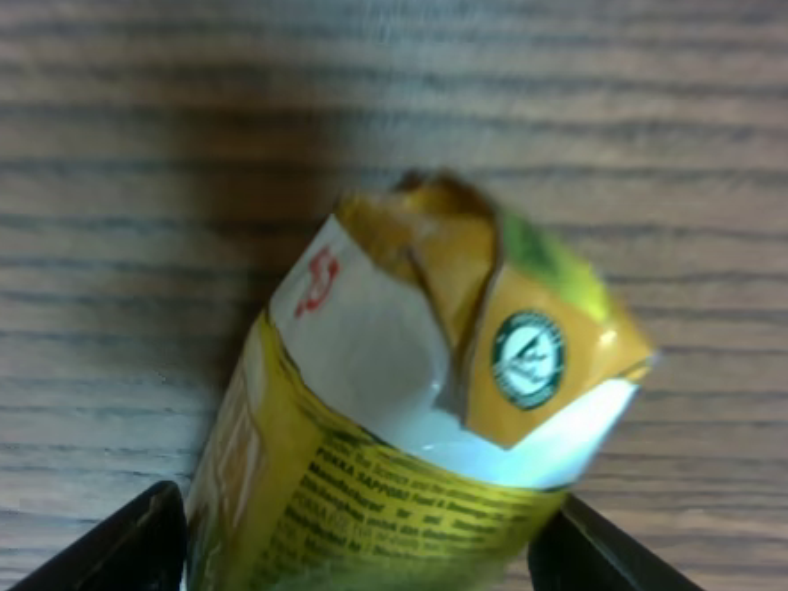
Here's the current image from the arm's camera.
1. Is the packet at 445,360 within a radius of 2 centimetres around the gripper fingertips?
Nope
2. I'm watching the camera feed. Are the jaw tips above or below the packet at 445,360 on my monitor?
Below
